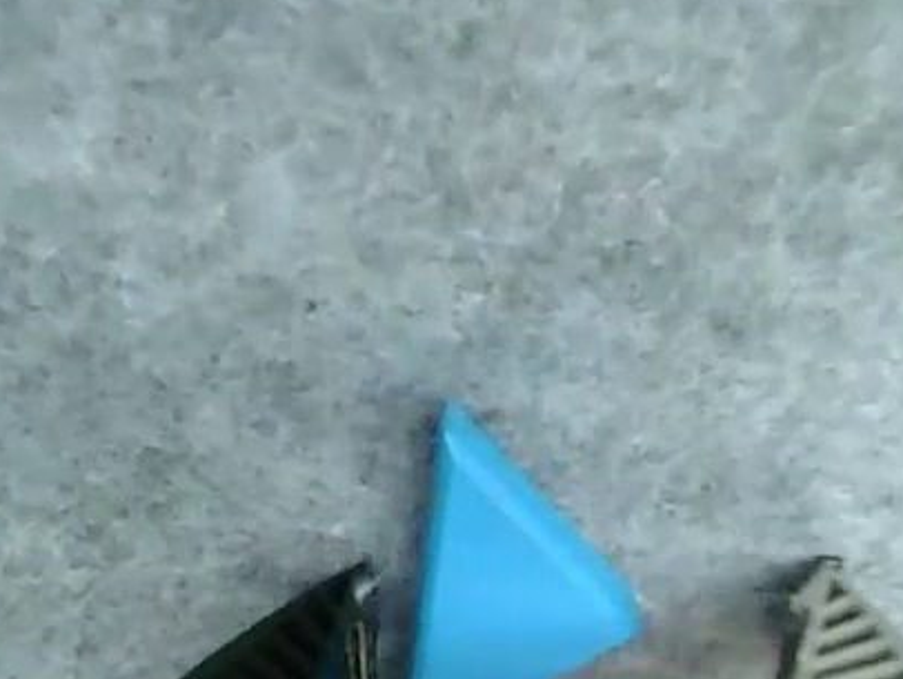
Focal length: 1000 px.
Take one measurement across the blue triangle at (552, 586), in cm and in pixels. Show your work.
Actual size ≈ 2.6 cm
Edge pixels: (416, 575), (633, 594)
Size in pixels = sqrt((633 - 416)^2 + (594 - 575)^2) = 218 px
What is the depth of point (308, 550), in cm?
11.7
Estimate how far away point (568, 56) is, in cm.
8.8
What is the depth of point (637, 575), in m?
0.118
